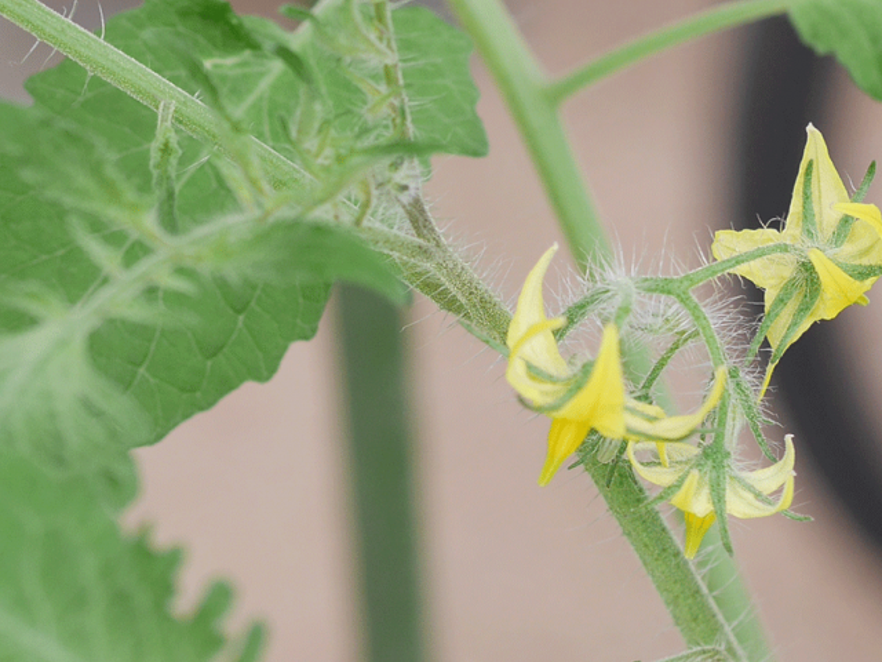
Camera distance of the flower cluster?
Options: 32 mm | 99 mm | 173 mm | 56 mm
173 mm
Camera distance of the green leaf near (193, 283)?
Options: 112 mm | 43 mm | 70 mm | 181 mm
181 mm
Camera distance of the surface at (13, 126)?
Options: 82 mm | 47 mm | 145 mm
145 mm
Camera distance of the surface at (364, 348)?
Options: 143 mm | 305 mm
305 mm
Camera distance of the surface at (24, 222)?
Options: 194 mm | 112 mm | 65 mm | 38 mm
194 mm
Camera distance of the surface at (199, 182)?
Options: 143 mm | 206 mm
206 mm
